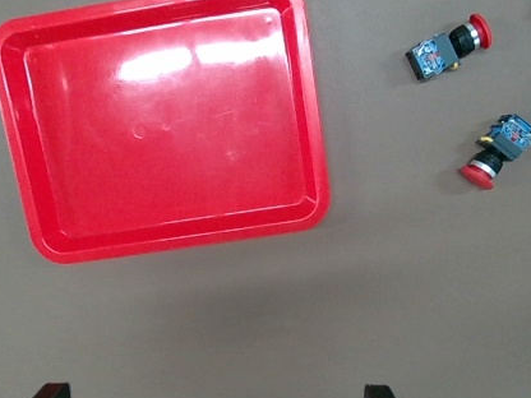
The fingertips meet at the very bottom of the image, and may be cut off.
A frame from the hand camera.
Q: Based on the wrist camera image, which vertical direction must the end effector shift to point directly at the red tray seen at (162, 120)? Reply in plain English.
=> To point right at the red tray, the image-frame shift for the gripper is up.
If the end effector travels 6.2 inches straight along where it's pointed, does it stop short of the red tray? Yes or no?
=> yes
lateral offset of the red tray from the gripper fingers? Reply in plain English.
=> Lining my fingers up with the red tray takes a sideways move of 3.4 inches to the left.
